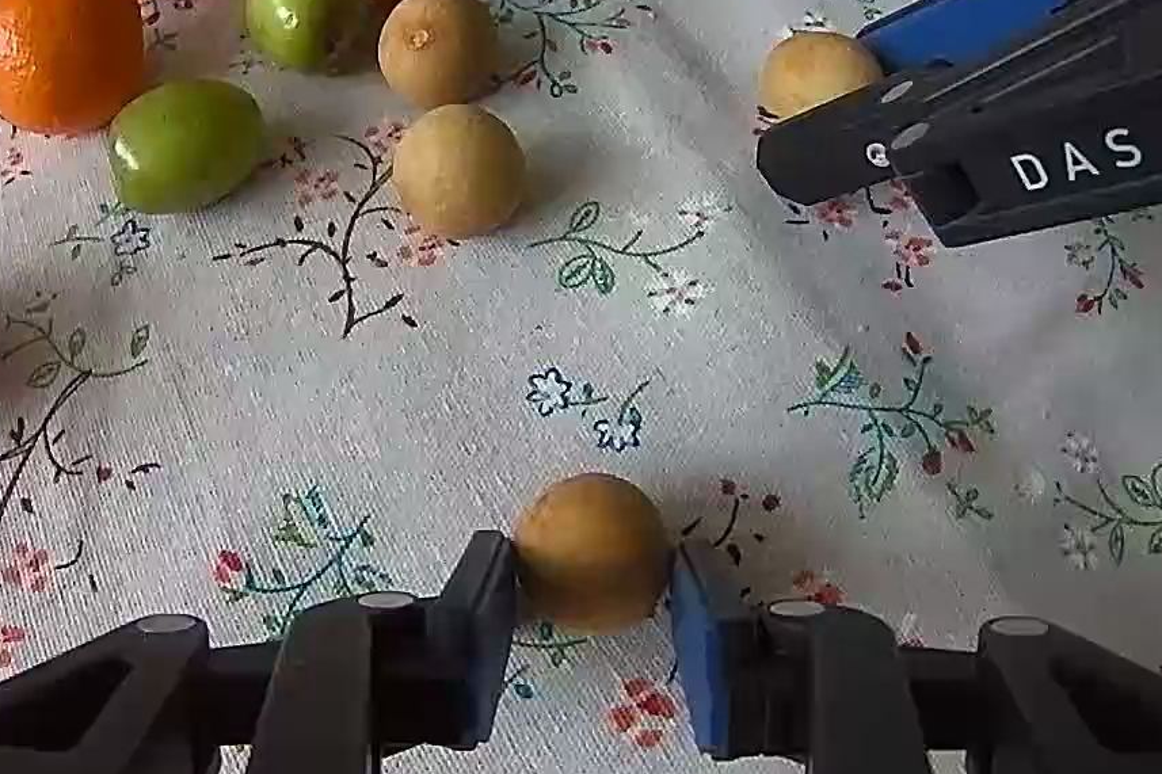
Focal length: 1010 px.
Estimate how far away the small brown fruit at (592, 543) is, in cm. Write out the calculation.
Physical span ≈ 2.5 cm
Opposite edges: (579, 474), (611, 634)
Span in the image = √((611 − 579)² + (634 − 474)²) = 163 px
Distance from the camera = focal length × physical span ÷ span in the image = 1010 × 2.5 ÷ 163 = 15.5 cm
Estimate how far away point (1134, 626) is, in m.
0.168
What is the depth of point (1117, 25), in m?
0.124
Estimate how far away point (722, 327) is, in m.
0.198
